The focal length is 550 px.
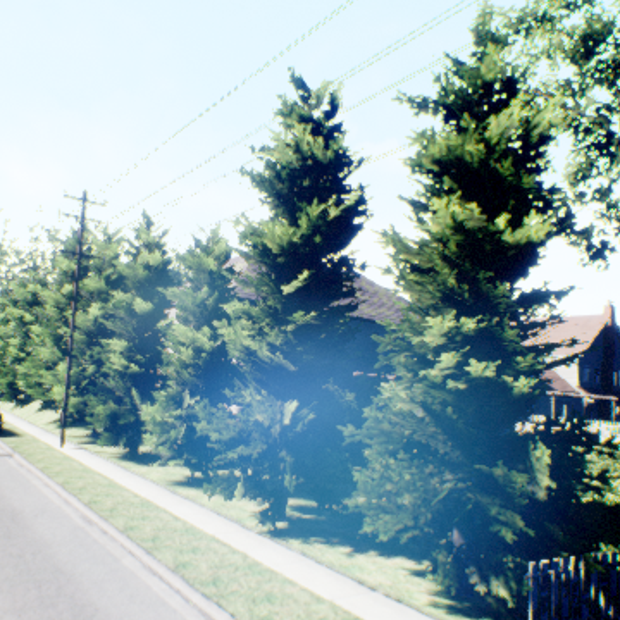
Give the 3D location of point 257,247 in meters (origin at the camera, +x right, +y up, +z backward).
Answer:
(-1.51, 1.68, -15.07)

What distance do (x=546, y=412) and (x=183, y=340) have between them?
42.1 metres

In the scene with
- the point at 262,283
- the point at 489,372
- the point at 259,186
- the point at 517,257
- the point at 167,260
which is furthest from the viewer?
the point at 167,260

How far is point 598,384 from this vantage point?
189 feet

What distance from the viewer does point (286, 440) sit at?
13.1 metres

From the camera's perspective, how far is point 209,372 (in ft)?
61.7

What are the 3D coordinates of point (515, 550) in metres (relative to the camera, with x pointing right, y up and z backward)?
(3.56, -4.28, -10.18)

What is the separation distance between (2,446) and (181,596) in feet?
57.8

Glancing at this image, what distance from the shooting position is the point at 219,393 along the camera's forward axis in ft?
62.9

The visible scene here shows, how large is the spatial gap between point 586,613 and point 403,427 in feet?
13.6

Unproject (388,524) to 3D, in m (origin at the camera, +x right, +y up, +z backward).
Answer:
(1.36, -3.89, -10.07)

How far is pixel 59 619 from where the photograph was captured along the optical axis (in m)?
7.40

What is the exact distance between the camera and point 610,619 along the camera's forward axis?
9335 mm

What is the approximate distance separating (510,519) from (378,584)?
9.74 feet

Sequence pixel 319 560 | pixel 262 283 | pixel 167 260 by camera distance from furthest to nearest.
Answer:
pixel 167 260
pixel 262 283
pixel 319 560

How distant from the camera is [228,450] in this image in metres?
14.1

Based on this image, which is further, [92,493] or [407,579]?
[92,493]

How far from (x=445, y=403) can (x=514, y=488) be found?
5.81 ft

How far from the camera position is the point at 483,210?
11233 mm

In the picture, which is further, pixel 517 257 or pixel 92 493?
pixel 92 493

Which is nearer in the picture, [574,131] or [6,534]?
[6,534]

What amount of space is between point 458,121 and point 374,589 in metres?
9.03

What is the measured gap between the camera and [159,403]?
698 inches
